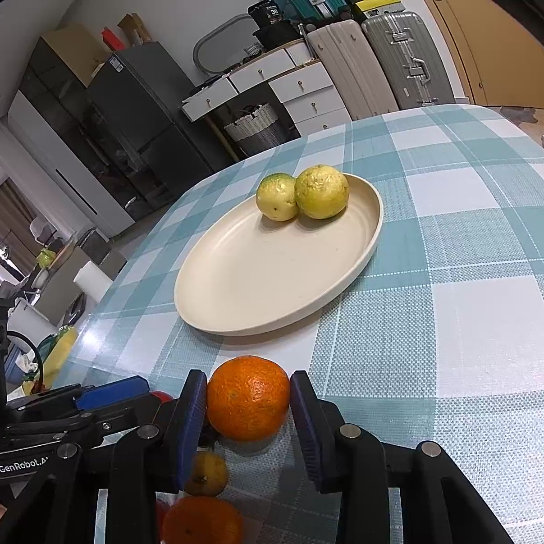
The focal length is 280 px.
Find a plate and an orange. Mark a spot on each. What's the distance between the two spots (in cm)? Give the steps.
Plate: at (255, 273), depth ≈ 24.1 cm
Orange: at (248, 391), depth ≈ 11.4 cm
Offset in the image plane ≈ 6.7 cm
Depth offset = 24.1 − 11.4 = 12.7 cm
Total distance = √(offset in the image plane² + depth offset²) = √(6.7² + 12.7²) = 14.4 cm
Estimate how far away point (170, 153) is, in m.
1.79
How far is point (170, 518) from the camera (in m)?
0.10
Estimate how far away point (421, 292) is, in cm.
14.5
